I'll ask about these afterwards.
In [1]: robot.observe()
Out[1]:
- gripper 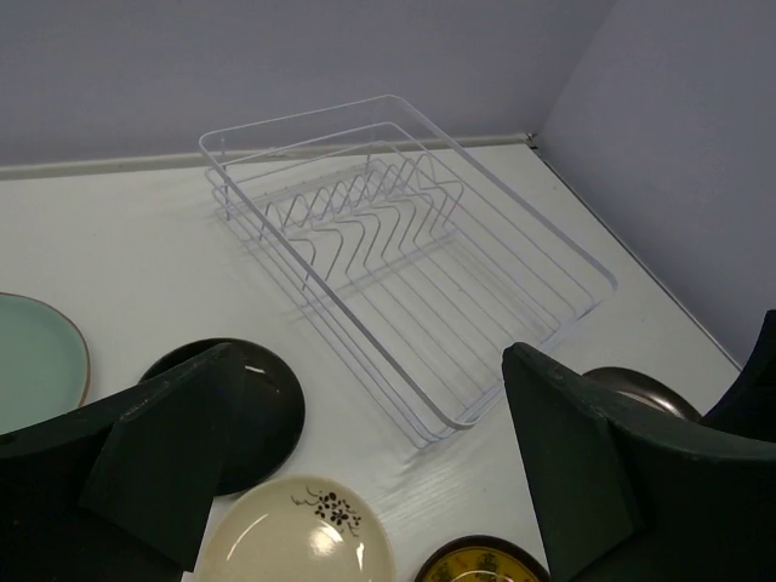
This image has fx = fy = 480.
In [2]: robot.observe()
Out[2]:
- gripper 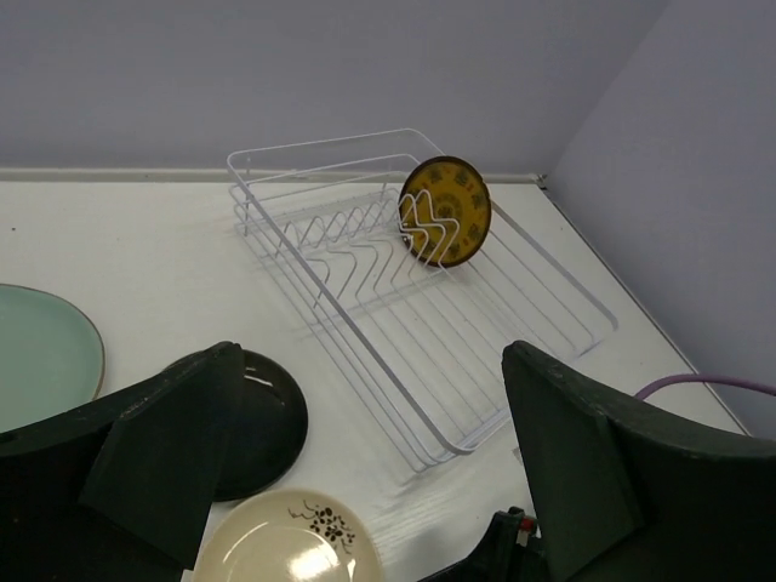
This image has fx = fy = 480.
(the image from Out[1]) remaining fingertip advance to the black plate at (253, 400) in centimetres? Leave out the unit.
12.5
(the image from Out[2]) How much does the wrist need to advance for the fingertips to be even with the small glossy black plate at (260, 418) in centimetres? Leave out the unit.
11.3
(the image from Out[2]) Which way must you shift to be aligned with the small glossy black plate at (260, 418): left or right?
left
